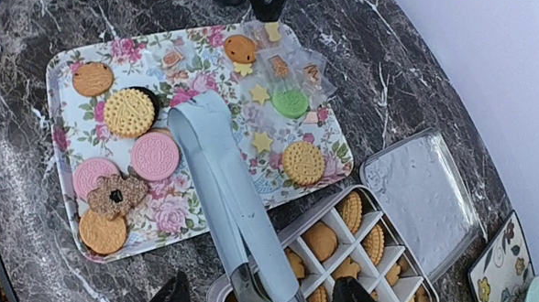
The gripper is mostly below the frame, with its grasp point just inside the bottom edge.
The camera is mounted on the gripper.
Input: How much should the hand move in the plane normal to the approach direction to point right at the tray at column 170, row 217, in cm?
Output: 8.2 left; 9.7 down
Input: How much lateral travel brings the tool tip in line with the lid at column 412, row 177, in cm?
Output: 20.4 right
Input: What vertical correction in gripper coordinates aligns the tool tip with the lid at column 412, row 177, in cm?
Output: 13.5 down
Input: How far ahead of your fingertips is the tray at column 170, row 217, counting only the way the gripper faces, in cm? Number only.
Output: 14.7
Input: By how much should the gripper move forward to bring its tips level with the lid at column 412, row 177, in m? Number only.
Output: 0.264
